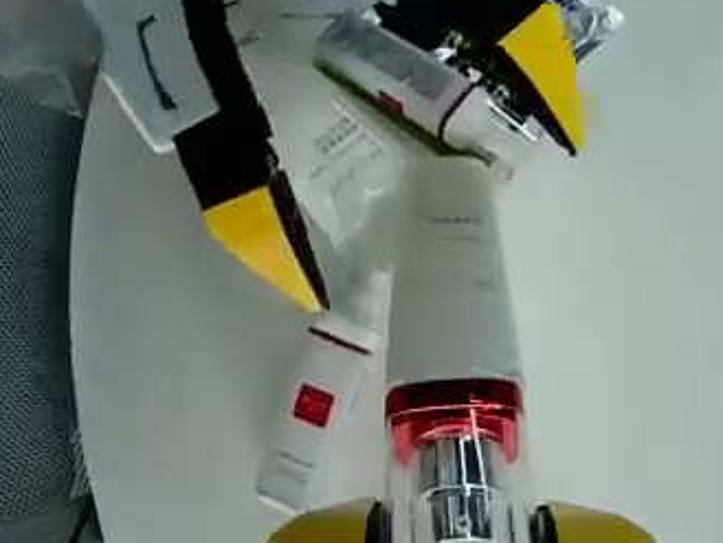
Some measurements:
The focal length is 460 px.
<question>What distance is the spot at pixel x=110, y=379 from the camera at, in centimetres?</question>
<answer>About 22.8cm.</answer>
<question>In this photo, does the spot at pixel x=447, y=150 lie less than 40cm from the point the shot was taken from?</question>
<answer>yes</answer>
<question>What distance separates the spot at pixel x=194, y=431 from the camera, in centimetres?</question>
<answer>21.9cm from the camera.</answer>
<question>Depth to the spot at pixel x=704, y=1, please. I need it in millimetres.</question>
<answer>Around 230mm.</answer>
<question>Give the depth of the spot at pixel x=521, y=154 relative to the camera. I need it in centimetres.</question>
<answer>Maybe 19.8cm.</answer>
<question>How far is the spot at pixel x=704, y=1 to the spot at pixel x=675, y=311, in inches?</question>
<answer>They're about 9.7in apart.</answer>
